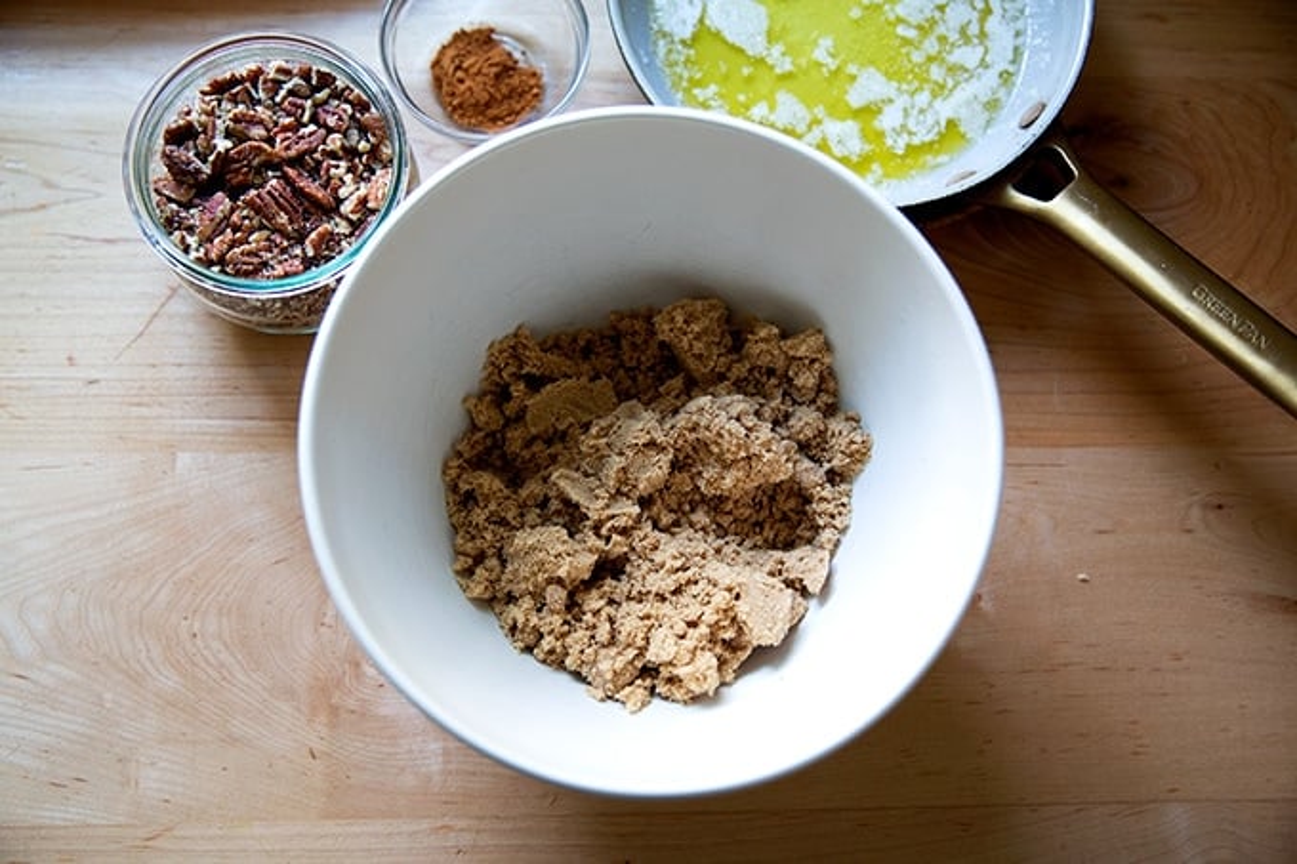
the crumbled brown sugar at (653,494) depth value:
59.2 centimetres
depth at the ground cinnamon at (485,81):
67.0 centimetres
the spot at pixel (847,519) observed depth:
59.1 centimetres
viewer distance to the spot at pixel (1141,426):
66.4 centimetres
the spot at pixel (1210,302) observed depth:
60.7 centimetres
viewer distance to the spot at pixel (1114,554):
65.7 centimetres
